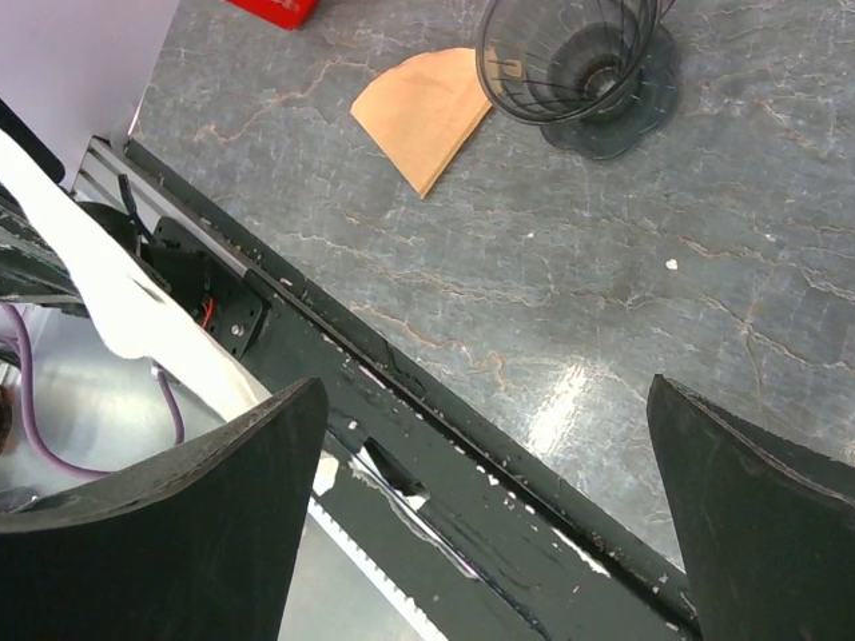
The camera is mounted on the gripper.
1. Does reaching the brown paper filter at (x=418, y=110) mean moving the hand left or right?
left
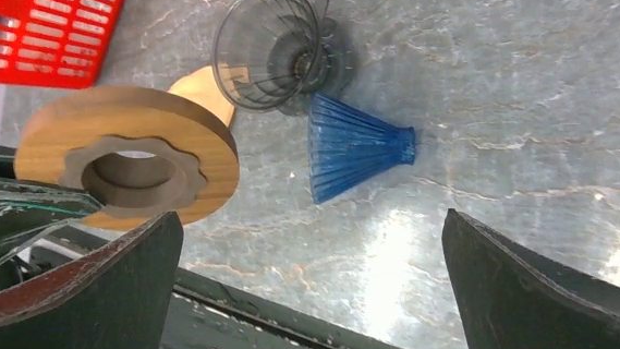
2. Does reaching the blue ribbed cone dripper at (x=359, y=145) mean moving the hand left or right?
right
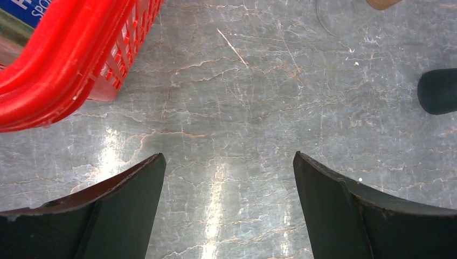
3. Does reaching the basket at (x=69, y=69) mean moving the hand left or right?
left
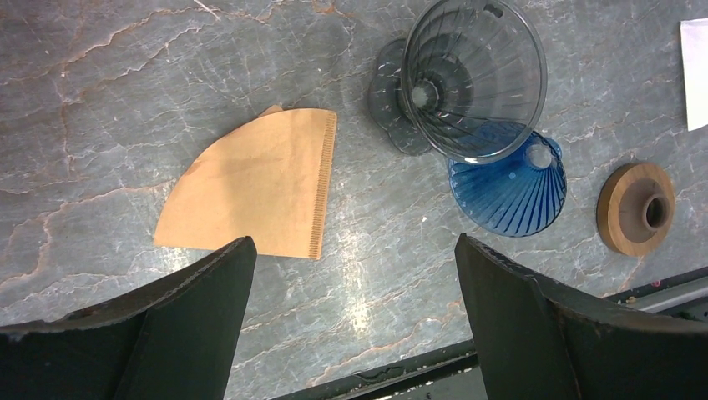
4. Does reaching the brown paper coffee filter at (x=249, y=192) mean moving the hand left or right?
left
